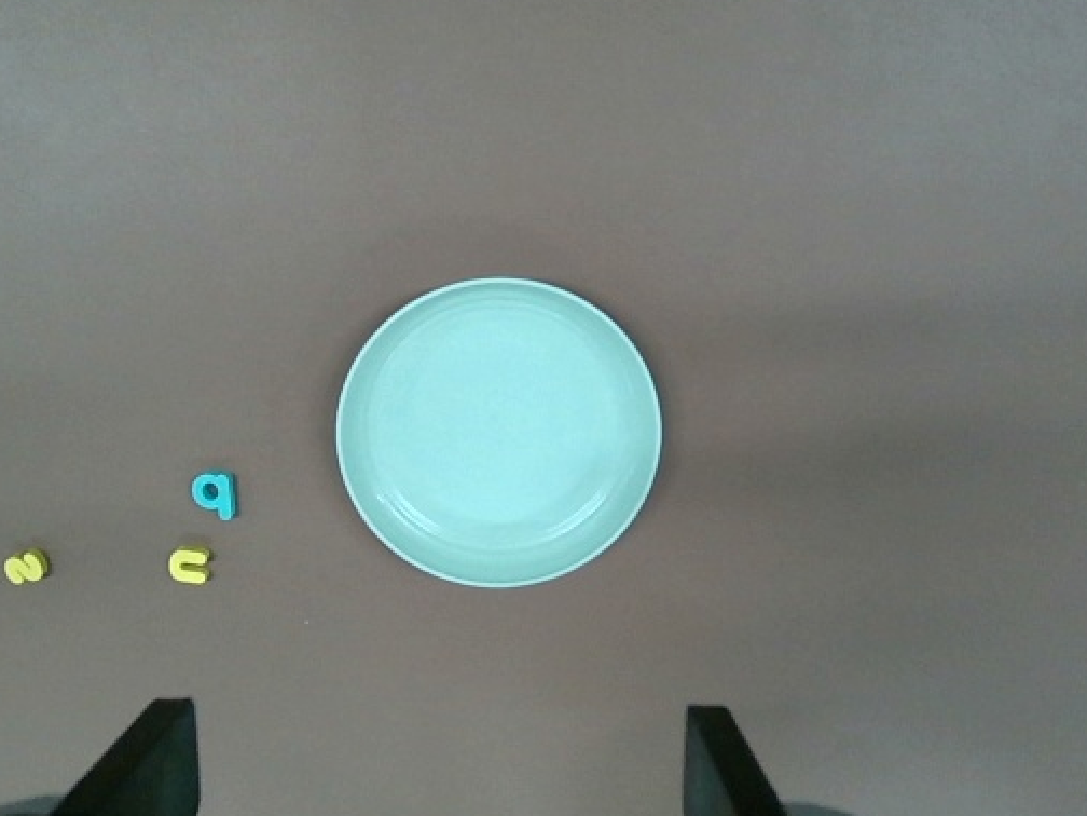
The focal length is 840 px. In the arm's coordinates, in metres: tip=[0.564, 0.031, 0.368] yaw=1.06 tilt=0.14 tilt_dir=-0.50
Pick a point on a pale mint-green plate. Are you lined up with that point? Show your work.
Pale mint-green plate: pixel (501, 415)
Going straight down, the gripper lands at: (478, 366)
Error right in the image ≈ 0.014 m
Error up in the image ≈ -0.032 m
Image right, in the arm's axes = (cos(yaw), sin(yaw)) = (cos(1.06), sin(1.06)) = (0.489, 0.872)
Image up, in the arm's axes = (-sin(yaw), cos(yaw)) = (-0.872, 0.489)
Move = error right · image right + error up · image up = 0.014 · (0.489, 0.872) + (-0.032) · (-0.872, 0.489) = (0.035, -0.003) m
Goal = tip + move = (0.564, 0.031) + (0.035, -0.003) = (0.599, 0.028) m
Distance to move = √(0.035² + (-0.003)²) = 0.035 m
Lined up (within 0.02 m)? 0.035 ≥ 0.02, so no
